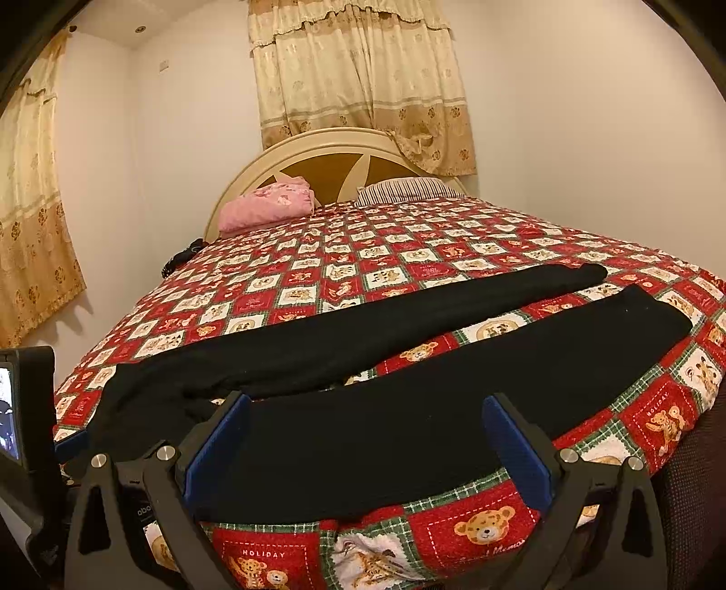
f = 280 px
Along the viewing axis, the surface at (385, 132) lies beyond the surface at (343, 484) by 138.2 cm.
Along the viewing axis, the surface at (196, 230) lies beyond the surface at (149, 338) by 125.5 cm.
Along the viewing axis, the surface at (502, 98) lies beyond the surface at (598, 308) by 119.0 cm.
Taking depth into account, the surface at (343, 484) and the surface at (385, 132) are 191.2 cm apart.
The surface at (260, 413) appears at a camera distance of 25.8 cm.
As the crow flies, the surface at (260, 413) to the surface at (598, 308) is 39.9 cm.
